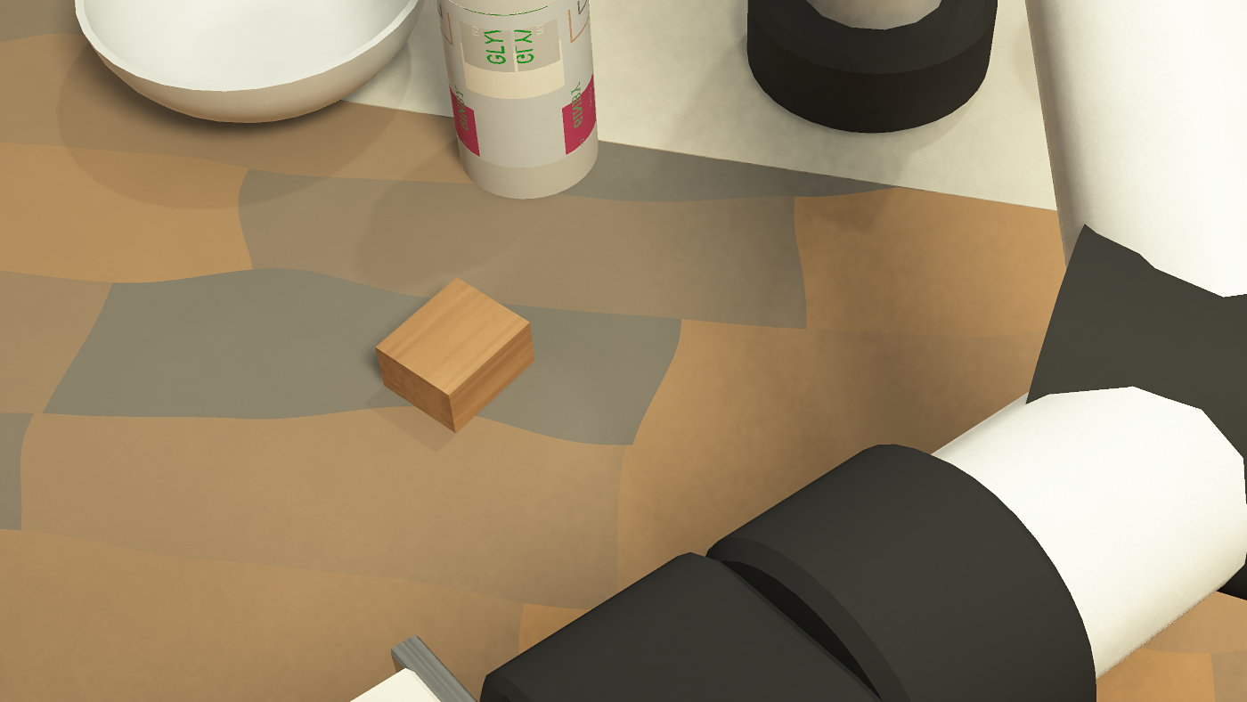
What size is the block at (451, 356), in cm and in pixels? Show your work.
True size ≈ 4.2 cm
Opposite edges: (405, 399), (505, 307)
Apparent size = √((505 - 405)² + (399 - 307)²) = 136 px
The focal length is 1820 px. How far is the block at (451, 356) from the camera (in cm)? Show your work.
Depth = focal length · true size / apparent size = 1820 · 4.2 / 136 = 56.2 cm
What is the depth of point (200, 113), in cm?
62.5
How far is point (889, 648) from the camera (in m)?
0.295
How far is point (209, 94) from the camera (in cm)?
61.1
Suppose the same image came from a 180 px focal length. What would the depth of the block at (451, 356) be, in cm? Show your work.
Depth = focal length · true size / apparent size = 180 · 4.2 / 136 = 5.6 cm
